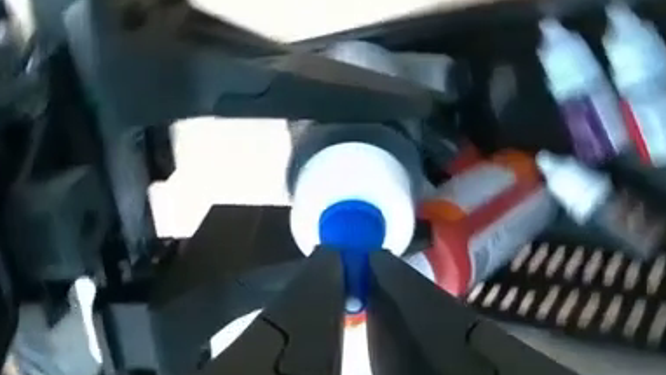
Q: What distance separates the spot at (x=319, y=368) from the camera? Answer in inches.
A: 2.5
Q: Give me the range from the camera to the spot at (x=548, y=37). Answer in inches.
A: 7.6
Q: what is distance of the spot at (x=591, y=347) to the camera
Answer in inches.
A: 7.1
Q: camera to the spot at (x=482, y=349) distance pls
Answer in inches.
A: 2.7
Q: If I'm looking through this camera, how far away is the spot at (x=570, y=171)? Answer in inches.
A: 7.8
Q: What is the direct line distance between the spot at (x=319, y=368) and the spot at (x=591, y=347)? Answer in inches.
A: 5.8
